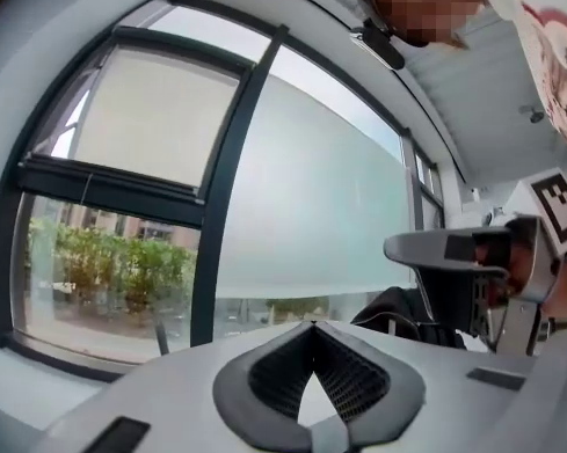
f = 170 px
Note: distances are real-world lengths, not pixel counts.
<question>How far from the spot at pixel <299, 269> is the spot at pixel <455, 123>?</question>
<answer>~307.7 centimeters</answer>
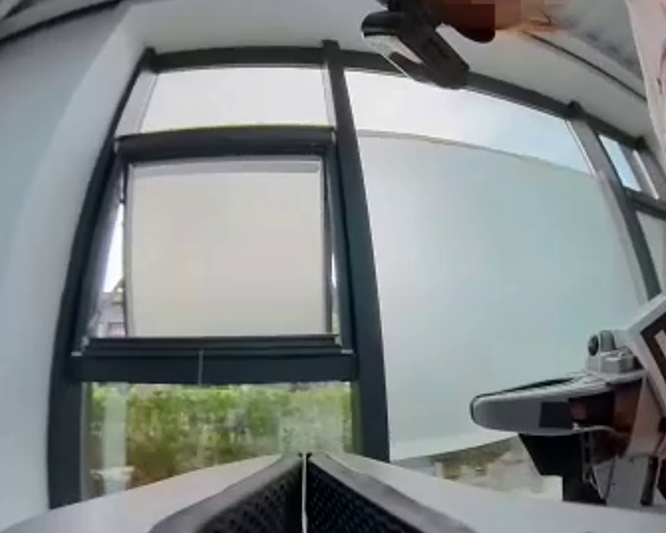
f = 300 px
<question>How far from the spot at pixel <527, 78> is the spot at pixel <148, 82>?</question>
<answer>~219.7 centimeters</answer>
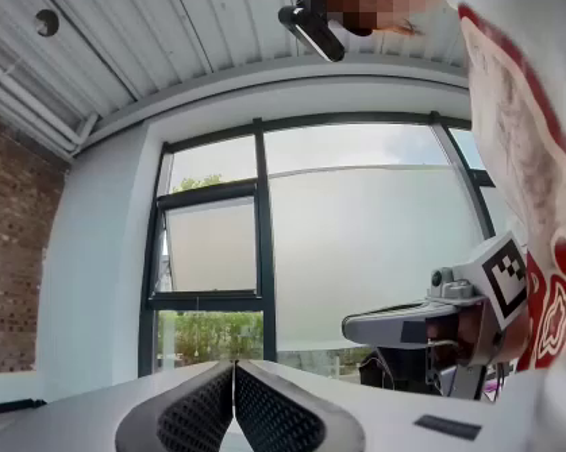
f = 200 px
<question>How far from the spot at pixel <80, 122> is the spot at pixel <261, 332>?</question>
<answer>~278.0 centimeters</answer>
